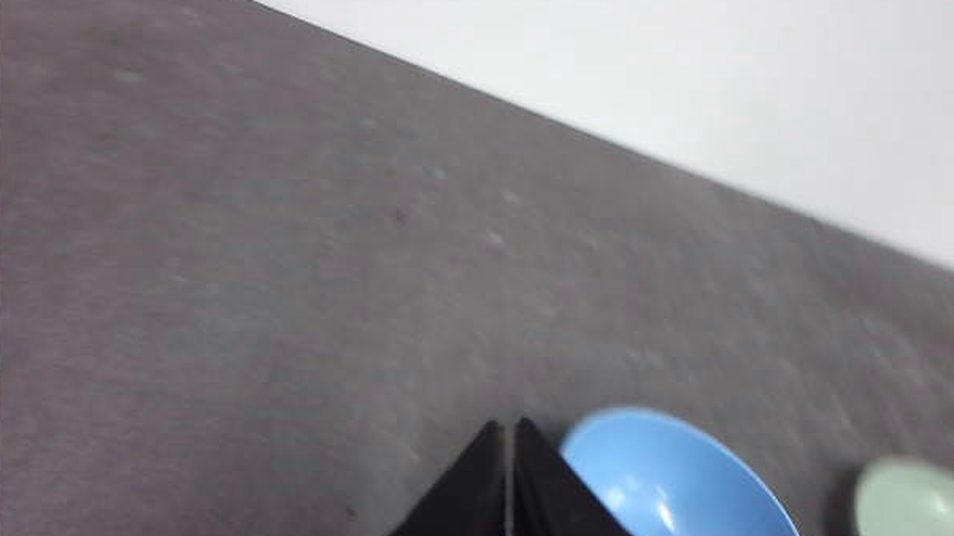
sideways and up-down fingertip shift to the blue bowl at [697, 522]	right by 9.8 centimetres, down by 18.8 centimetres
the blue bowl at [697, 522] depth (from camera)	38.1 centimetres
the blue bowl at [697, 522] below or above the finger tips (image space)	below
